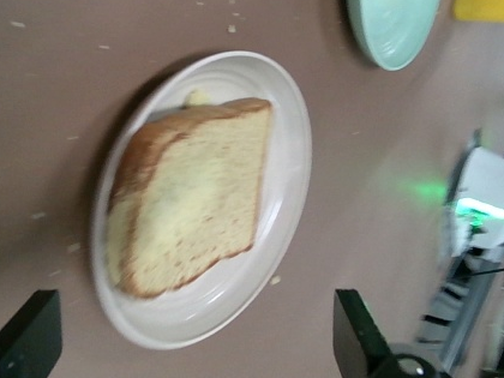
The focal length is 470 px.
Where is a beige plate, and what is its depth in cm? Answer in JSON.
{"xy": [291, 143], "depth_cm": 38.4}
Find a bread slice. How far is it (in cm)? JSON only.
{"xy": [187, 198], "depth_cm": 27.9}
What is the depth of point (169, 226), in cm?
26.9
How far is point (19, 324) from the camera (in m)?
0.126
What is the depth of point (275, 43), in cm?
36.6
